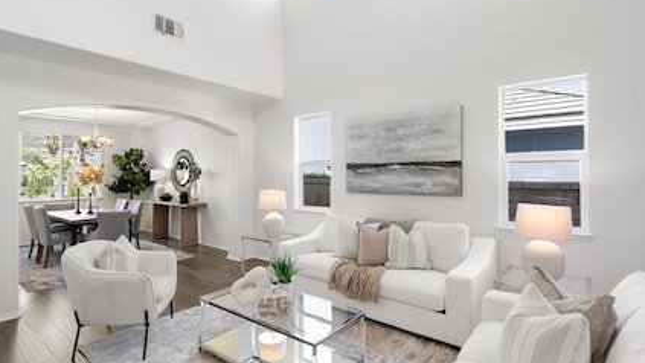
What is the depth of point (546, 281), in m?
1.738
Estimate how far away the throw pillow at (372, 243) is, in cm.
337.5
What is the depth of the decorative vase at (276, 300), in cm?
234.8
